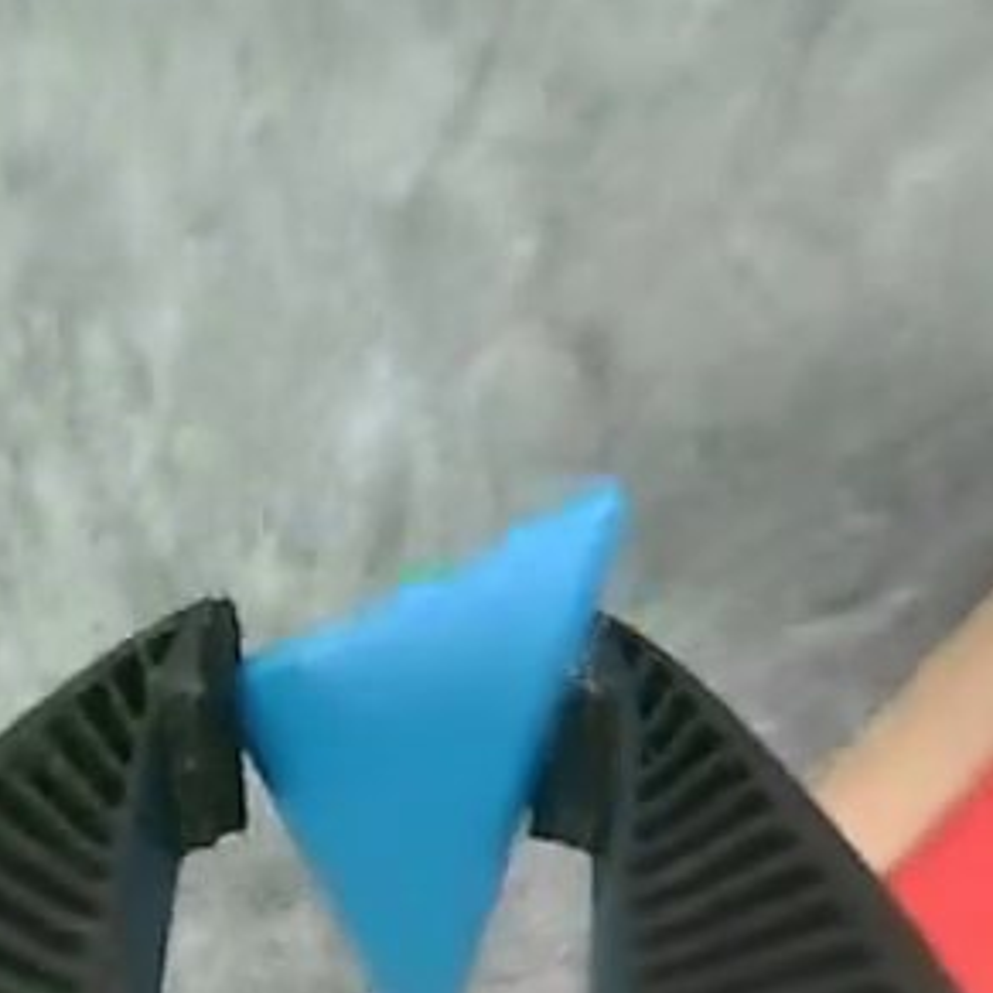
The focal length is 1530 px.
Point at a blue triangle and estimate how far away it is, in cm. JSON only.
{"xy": [418, 766], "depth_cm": 11.5}
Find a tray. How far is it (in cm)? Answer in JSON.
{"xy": [929, 731], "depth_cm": 16.8}
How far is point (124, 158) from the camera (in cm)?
17.7
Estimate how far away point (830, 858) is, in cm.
9.9
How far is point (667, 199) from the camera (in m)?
0.173
